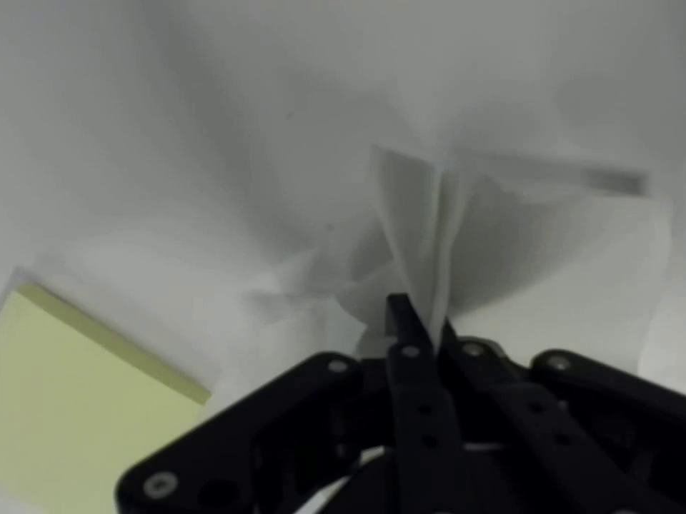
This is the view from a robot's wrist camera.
[request] Find out if the spot at (172, 432) is farther than 30cm from the camera
[reply] No.
[request] The spot at (365, 258) is how far from the camera?
[reply] 17.9cm.
[request] From the spot at (365, 258), how far is the spot at (172, 432)?
[reply] 9.7cm.
[request] How far apart, point to point, are the spot at (424, 53) and the spot at (21, 43)?
[reply] 12.6cm.
[request] Camera distance of the spot at (21, 43)?
[reply] 16.2cm.
[request] i need the depth for the spot at (424, 53)
[reply] 15.9cm.
[request] If I'm looking through this camera, how far away is the spot at (128, 326)?
[reply] 19.0cm.
[request] How far apart are the spot at (651, 135) and the spot at (365, 348) in real space, point to point?
[reply] 11.1cm.
